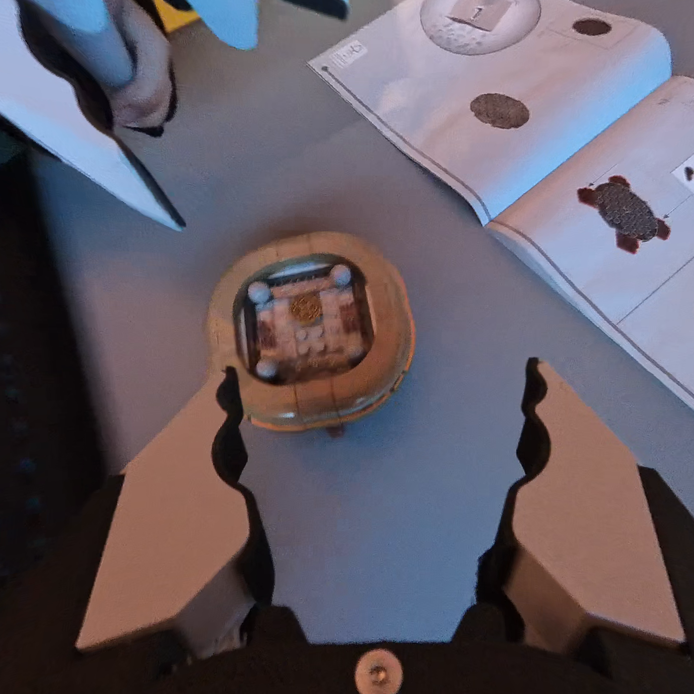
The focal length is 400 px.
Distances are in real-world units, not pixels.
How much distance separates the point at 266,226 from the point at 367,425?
0.150 metres

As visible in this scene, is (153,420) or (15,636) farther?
(153,420)

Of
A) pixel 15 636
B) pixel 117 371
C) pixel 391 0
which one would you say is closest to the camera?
pixel 15 636

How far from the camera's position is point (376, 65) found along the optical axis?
0.324 meters

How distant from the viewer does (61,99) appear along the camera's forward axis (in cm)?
15.2

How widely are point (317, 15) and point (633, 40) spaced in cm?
23.1

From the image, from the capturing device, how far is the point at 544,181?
26.2cm

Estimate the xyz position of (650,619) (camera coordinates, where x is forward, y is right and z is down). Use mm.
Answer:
(51, 45, 41)

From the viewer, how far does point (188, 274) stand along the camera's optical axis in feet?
0.907

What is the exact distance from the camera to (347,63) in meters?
0.329

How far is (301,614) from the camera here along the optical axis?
185 millimetres

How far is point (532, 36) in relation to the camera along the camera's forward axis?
0.309 meters

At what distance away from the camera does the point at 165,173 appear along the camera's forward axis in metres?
0.313

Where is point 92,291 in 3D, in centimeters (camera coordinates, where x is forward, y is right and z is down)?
(28.2, -16.1, -3.2)

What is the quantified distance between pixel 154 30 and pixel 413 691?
280mm

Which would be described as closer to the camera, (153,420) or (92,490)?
(92,490)

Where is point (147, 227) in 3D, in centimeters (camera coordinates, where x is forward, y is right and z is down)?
(29.6, -13.1, -7.5)

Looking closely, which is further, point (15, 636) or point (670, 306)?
point (670, 306)

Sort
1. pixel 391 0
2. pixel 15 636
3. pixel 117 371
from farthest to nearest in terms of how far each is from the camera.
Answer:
1. pixel 391 0
2. pixel 117 371
3. pixel 15 636

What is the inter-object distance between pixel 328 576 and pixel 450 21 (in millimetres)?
394

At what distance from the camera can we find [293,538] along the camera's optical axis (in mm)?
201

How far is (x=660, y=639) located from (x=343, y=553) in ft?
0.544

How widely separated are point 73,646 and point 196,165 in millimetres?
311
